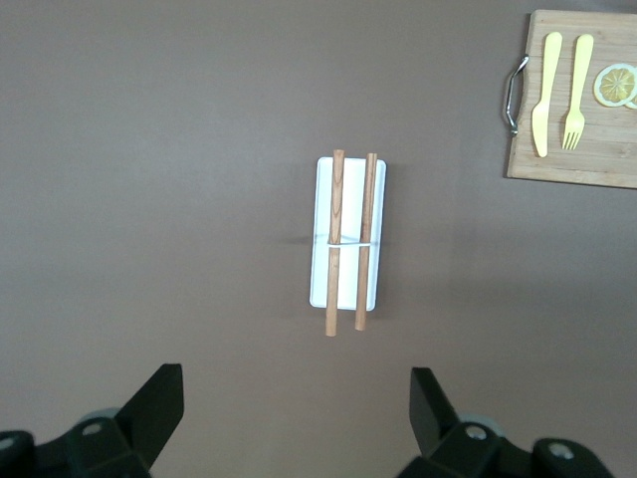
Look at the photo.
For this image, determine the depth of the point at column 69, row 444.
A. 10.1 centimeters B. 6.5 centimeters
A. 10.1 centimeters
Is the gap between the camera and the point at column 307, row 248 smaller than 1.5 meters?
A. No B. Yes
B. Yes
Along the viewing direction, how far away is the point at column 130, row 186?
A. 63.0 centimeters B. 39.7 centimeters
A. 63.0 centimeters
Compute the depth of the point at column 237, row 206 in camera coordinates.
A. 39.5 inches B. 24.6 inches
B. 24.6 inches
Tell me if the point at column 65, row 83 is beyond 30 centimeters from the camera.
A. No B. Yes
B. Yes
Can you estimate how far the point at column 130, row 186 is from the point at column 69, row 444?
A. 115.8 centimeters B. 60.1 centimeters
B. 60.1 centimeters
